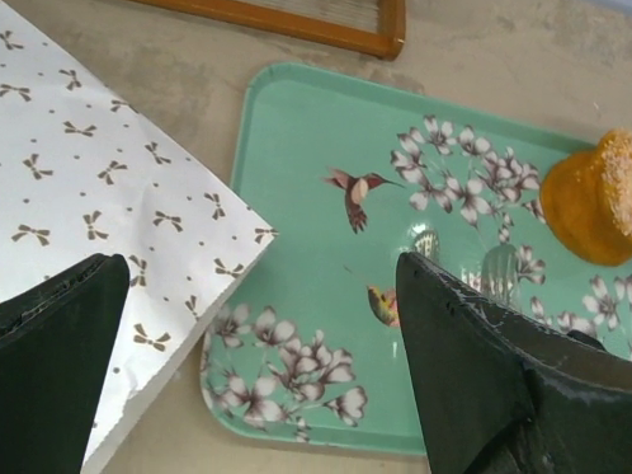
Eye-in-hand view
<question>If the hand keeps moving straight where it points, how far until the fingertips are level with the green floral tray at 306,369?
a. 58 mm b. 134 mm c. 88 mm d. 204 mm</question>
<answer>c.</answer>
<question>What lateral correction lines the TCP up with the green floral tray at 306,369?
a. left: 23 mm b. right: 23 mm</question>
<answer>b.</answer>
